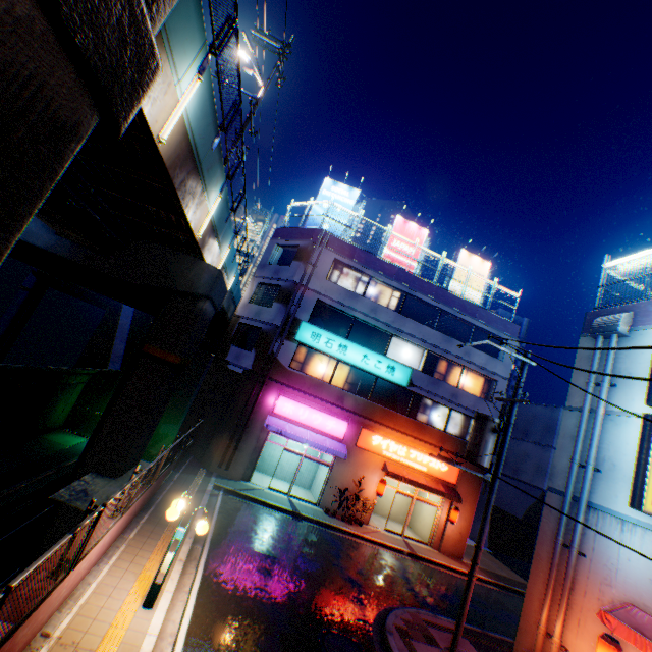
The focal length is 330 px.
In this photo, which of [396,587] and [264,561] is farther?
[396,587]

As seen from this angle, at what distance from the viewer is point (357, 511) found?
1934 centimetres

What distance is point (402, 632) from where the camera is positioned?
33.2 ft

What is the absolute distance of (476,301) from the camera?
25109mm

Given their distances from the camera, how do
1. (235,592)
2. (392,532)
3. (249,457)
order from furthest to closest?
(392,532) > (249,457) > (235,592)

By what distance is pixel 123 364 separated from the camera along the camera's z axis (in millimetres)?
42344

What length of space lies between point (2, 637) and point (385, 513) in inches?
868

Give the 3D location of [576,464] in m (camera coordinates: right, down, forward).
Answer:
(8.30, 4.58, 10.82)

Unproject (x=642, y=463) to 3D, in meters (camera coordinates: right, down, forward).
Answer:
(8.35, 3.62, 8.61)

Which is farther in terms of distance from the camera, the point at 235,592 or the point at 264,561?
the point at 264,561

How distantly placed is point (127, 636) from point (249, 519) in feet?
27.0

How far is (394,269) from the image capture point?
21984mm

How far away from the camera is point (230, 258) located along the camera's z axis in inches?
741

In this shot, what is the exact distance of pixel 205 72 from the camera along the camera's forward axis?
768 cm

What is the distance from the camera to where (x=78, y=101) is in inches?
153

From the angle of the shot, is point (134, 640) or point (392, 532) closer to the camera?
point (134, 640)

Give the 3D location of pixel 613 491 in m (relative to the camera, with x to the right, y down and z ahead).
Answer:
(8.61, 4.95, 9.75)

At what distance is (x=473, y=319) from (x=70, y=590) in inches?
906

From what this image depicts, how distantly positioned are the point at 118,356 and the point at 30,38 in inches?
1832

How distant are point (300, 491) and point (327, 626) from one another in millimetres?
11467

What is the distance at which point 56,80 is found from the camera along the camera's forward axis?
3523 mm

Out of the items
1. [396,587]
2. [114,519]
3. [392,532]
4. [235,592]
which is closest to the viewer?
[114,519]

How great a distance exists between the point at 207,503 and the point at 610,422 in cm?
1544
